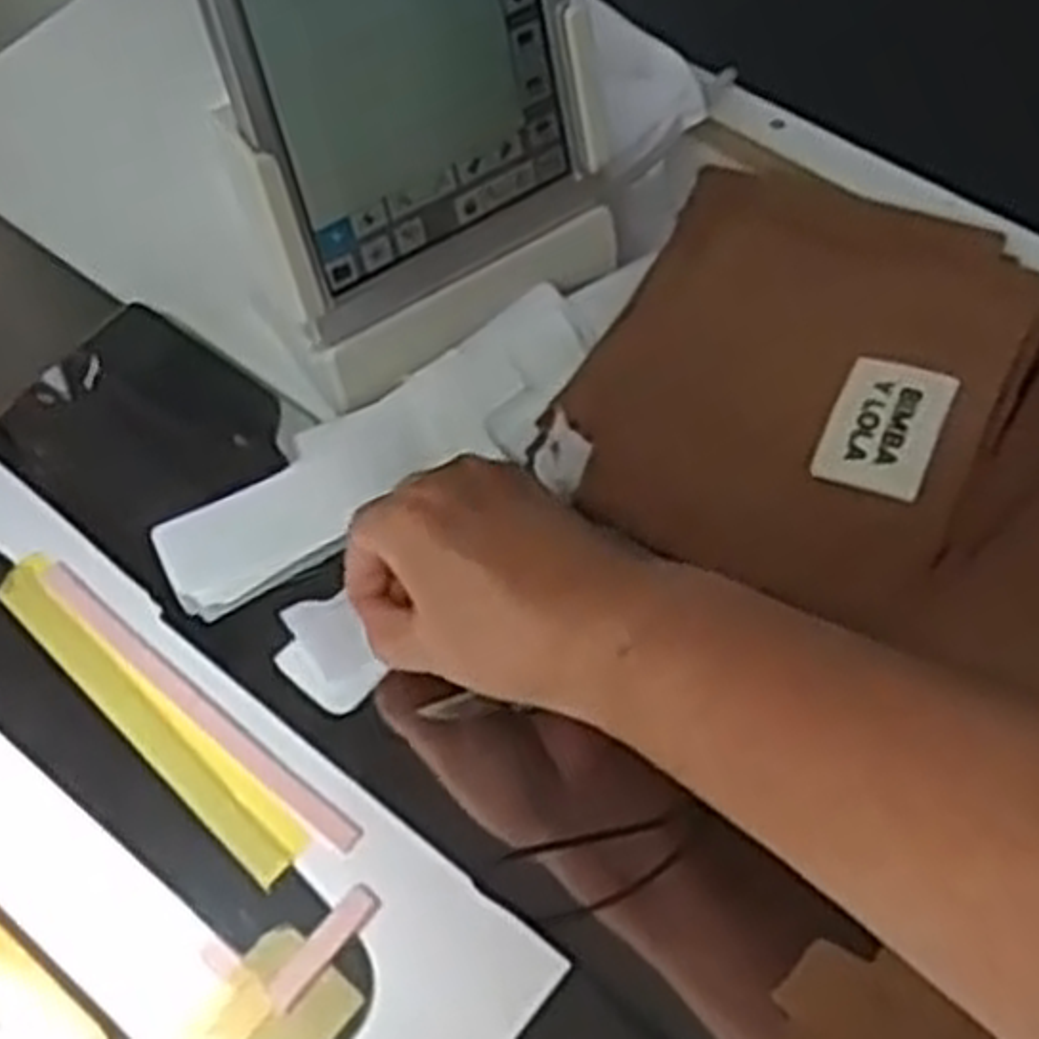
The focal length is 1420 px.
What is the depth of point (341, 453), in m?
0.601
